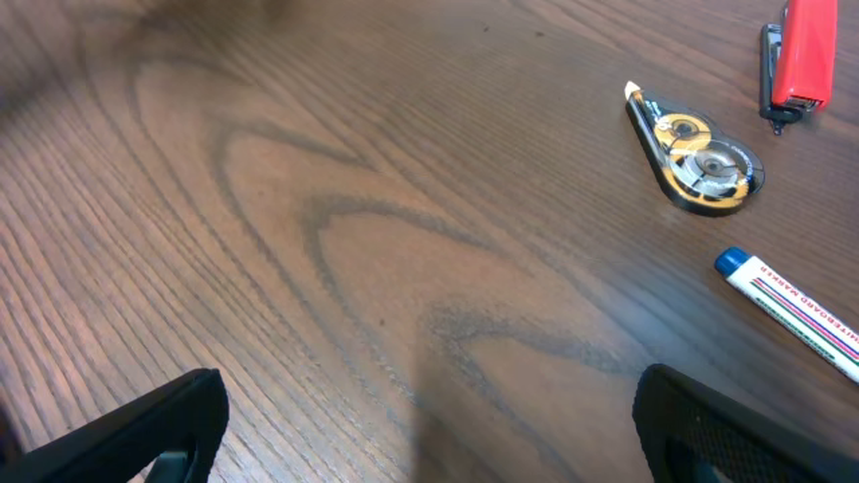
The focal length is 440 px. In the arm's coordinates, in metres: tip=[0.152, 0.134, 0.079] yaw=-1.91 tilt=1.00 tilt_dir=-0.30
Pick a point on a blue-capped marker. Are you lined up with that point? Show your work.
Blue-capped marker: pixel (815, 326)
Spot straight below the gripper: (438, 453)
Error right in the image ≈ 0.156 m
Error up in the image ≈ 0.045 m
Image right, in the arm's axes = (cos(yaw), sin(yaw)) = (cos(-1.91), sin(-1.91)) = (-0.333, -0.943)
Image up, in the arm's axes = (-sin(yaw), cos(yaw)) = (0.943, -0.333)
Move = error right · image right + error up · image up = 0.156 · (-0.333, -0.943) + 0.045 · (0.943, -0.333) = (-0.010, -0.162) m
New position = tip + move = (0.152, 0.134) + (-0.010, -0.162) = (0.142, -0.028) m
Length of the move = √((-0.010)² + (-0.162)²) = 0.162 m
Lined up (within 0.02 m)? 0.162 ≥ 0.02, so no
